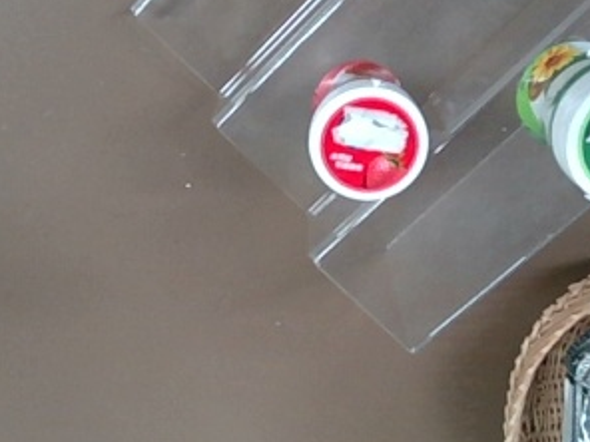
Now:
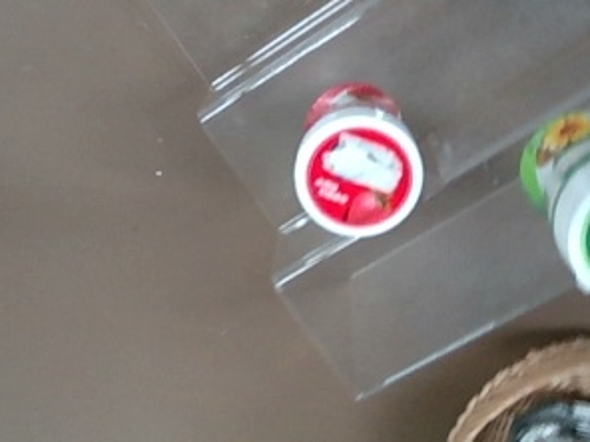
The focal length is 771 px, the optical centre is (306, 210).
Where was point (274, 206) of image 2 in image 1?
[300, 191]
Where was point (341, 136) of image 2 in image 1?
[345, 110]
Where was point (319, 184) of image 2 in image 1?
[334, 158]
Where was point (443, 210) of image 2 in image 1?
[456, 161]
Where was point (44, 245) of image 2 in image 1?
[97, 274]
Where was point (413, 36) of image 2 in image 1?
[398, 8]
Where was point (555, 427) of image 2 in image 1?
out of view
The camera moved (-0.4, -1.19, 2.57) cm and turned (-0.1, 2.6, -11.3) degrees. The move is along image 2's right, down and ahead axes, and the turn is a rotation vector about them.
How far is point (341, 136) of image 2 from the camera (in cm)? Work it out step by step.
Match in image 1: (345, 110)
Lens distortion: small
Without the rotation = (345, 110) rotated by (0.1, -2.6, 11.3) degrees = (329, 115)
Parallax in y = 115 - 136 = -21 px
Pixels from centre = 115 - 210 = -95 px
Depth = (focal length * move down - pixels from centre * move ahead) / parallax = (771 * (-1.19) - (-95) * 2.57) / (-21) = (-917.49 - (-244.15)) / (-21) = -673.34 / (-21) = 32.1 cm
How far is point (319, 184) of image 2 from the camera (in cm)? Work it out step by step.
Match in image 1: (334, 158)
Lens distortion: small
Without the rotation = (334, 158) rotated by (0.1, -2.6, 11.3) degrees = (309, 160)
Parallax in y = 160 - 184 = -24 px
Pixels from centre = 160 - 210 = -50 px
Depth = (focal length * move down - pixels from centre * move ahead) / parallax = (771 * (-1.19) - (-50) * 2.57) / (-24) = (-917.49 - (-128.5)) / (-24) = -788.99 / (-24) = 32.9 cm
